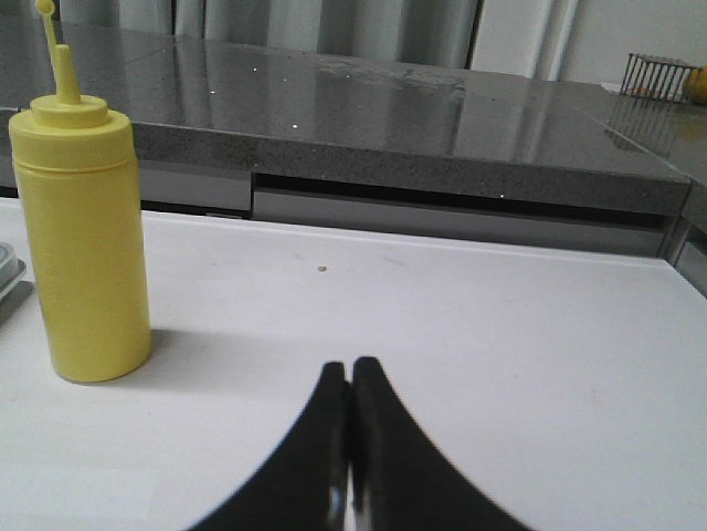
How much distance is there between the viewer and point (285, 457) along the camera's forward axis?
7.7 centimetres

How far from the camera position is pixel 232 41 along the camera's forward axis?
3.627 feet

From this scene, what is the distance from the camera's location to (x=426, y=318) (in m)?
0.455

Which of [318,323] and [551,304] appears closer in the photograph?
[318,323]

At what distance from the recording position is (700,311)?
513 millimetres

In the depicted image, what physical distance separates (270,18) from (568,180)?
788 mm

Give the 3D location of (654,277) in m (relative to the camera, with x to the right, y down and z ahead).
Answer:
(0.315, 0.025, 0.568)

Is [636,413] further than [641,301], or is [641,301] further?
[641,301]

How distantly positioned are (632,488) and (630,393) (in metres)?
0.092

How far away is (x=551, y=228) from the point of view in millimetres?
600

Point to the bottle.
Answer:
(78,237)

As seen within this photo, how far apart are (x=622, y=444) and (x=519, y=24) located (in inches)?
35.93

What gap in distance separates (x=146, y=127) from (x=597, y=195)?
0.459 metres

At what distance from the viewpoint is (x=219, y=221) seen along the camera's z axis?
0.575m

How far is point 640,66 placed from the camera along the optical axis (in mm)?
1015

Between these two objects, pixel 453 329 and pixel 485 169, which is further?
pixel 485 169

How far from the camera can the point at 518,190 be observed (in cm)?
56.3

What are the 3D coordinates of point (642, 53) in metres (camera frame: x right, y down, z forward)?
(0.583, -0.397, 1.096)

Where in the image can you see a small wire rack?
[661, 74]
